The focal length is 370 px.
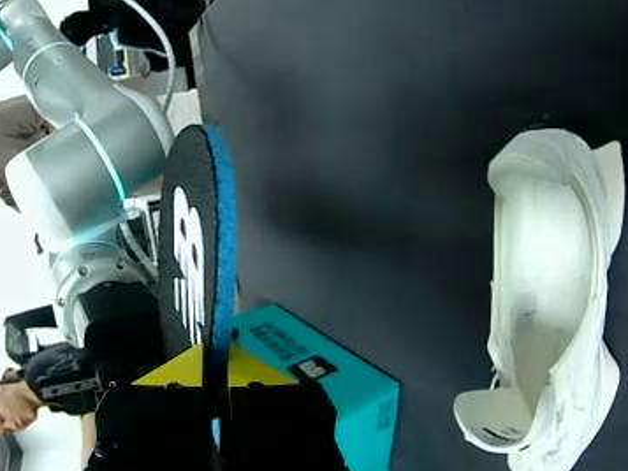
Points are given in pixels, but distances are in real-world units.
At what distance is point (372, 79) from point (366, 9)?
0.081m

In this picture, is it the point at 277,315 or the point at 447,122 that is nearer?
the point at 447,122

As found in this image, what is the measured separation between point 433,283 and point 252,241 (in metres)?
0.470

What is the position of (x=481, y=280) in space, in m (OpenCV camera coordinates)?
(0.163, 0.044, 0.332)

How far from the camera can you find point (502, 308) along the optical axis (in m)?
0.219

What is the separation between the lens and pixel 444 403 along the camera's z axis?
39.0 cm

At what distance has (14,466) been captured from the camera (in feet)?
7.123

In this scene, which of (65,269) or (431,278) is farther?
(431,278)

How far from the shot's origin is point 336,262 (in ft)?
1.751

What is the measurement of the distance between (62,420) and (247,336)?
3.312 m

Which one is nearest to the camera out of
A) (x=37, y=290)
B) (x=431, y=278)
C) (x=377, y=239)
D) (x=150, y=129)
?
(x=150, y=129)

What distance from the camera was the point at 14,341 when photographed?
64.61 inches

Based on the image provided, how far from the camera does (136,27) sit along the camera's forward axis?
159.1cm

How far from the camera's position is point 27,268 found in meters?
2.306

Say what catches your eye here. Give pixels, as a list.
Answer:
- insole (196, 231)
- shoe (558, 282)

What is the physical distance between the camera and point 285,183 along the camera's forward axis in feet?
2.000

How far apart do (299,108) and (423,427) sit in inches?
18.60

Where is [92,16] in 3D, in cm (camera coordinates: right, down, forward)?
(-100.7, -106.0, 131.7)
